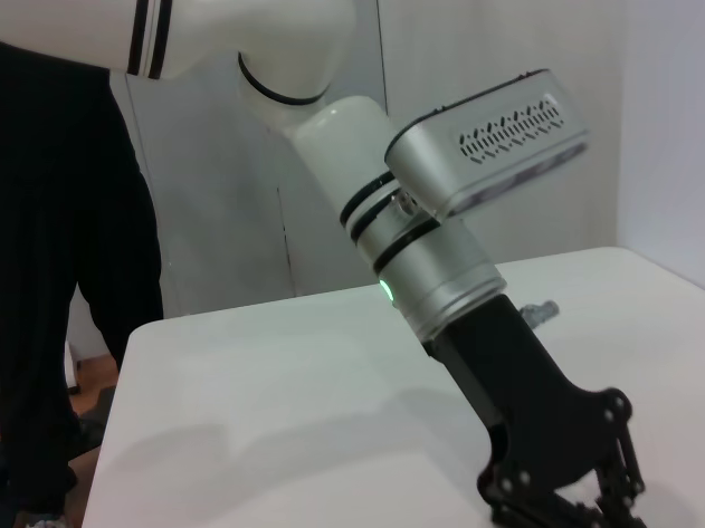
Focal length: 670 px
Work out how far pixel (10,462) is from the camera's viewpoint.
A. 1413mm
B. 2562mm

A

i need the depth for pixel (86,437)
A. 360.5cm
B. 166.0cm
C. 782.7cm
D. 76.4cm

B

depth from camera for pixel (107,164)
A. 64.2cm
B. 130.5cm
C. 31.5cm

B

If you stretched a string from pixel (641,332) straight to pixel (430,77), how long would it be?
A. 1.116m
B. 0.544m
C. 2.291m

A

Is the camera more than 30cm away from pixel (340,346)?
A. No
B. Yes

B

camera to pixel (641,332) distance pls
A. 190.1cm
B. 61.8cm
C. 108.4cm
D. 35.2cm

B

